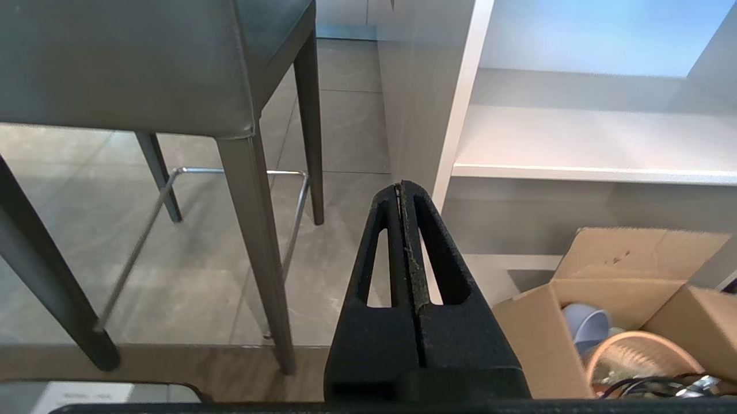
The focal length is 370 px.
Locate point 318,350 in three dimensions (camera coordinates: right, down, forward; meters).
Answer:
(-0.108, 0.306, 0.789)

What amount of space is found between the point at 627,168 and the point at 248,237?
20.79 inches

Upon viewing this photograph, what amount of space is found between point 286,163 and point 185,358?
699mm

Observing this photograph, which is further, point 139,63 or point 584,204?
point 584,204

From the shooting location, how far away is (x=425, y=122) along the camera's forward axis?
59.8 centimetres

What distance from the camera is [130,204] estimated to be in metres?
1.08

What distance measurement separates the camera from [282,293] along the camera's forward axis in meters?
0.59

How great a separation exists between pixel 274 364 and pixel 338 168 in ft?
2.24

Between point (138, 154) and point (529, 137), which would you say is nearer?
point (529, 137)

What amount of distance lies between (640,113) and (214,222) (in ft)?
3.34

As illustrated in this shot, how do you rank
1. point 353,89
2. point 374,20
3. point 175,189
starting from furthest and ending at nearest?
1. point 374,20
2. point 353,89
3. point 175,189

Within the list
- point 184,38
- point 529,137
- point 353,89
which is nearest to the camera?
point 184,38

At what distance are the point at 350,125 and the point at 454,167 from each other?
1.04 metres

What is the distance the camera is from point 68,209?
105.6 cm

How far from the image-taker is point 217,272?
922 millimetres

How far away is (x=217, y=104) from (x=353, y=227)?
0.72 m

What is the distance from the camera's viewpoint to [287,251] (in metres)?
0.98

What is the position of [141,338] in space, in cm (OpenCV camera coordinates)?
(-48.3, 28.1, 78.6)

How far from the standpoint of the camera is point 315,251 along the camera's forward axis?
0.99 m

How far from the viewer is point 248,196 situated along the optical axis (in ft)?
1.48

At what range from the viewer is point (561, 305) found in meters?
0.71

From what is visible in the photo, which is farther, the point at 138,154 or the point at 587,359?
the point at 138,154

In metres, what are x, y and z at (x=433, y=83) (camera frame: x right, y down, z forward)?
(0.093, -0.178, 0.533)
